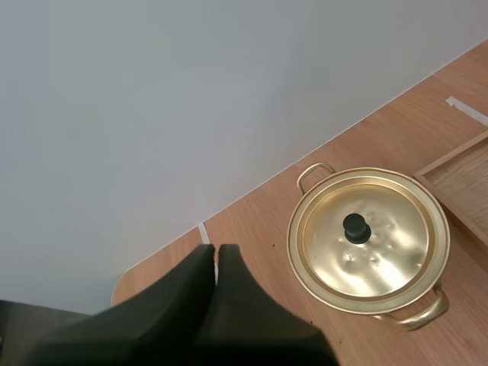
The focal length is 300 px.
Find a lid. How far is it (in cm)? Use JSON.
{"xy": [384, 256], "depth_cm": 30.1}
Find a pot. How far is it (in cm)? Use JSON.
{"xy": [427, 284], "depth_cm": 26.9}
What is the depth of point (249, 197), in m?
0.53
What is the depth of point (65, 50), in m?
0.29
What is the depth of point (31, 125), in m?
0.33
